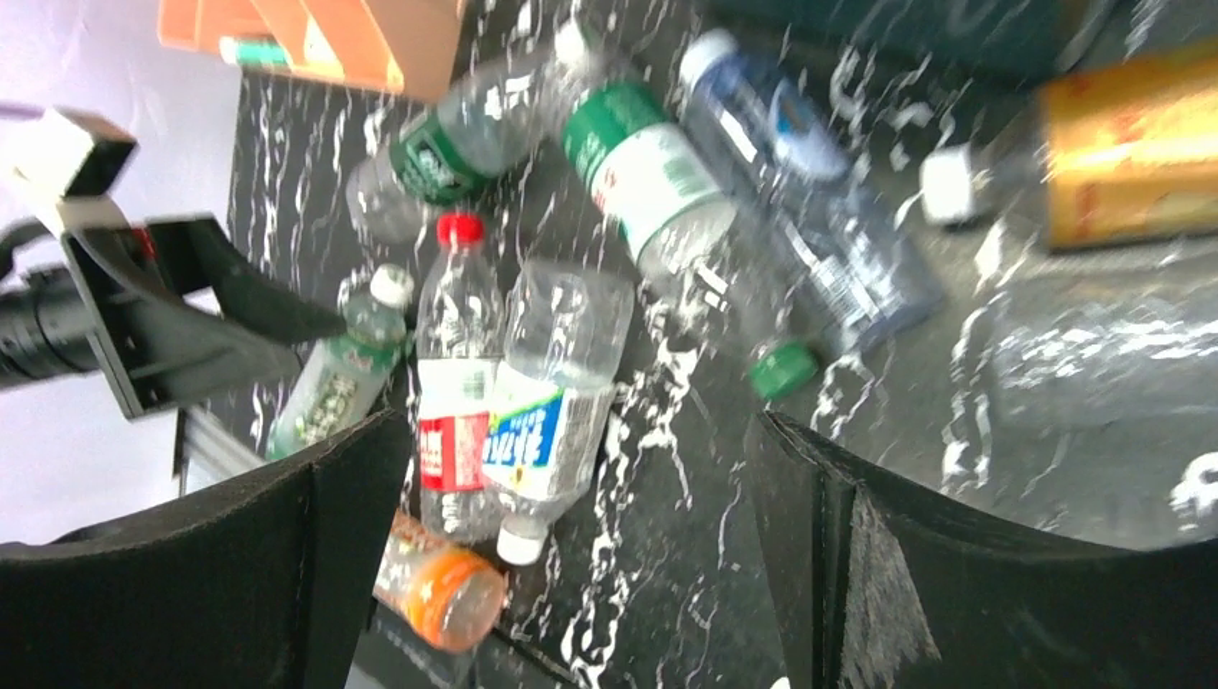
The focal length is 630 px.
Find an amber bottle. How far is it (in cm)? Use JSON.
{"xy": [1135, 144], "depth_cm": 21.2}
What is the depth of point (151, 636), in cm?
6.5
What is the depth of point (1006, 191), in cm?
25.7
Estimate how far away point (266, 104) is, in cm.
65.6
